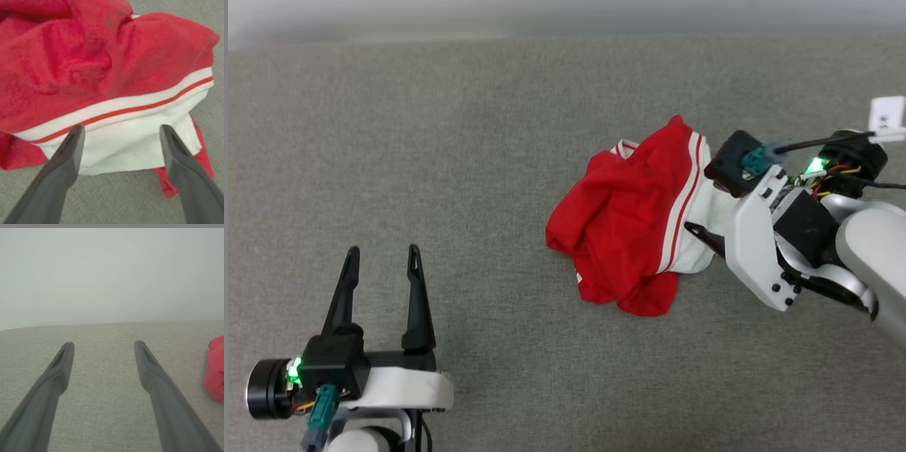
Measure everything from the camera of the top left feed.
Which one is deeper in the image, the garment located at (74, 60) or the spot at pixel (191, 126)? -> The spot at pixel (191, 126).
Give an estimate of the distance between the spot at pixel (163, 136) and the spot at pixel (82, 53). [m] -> 0.069 m.
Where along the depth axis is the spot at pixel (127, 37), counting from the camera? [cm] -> 11.0 cm.
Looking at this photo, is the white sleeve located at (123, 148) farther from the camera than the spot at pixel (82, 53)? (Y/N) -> Y.
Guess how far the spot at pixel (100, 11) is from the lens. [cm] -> 10.5 cm.
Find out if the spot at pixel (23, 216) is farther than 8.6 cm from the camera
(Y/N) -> N.
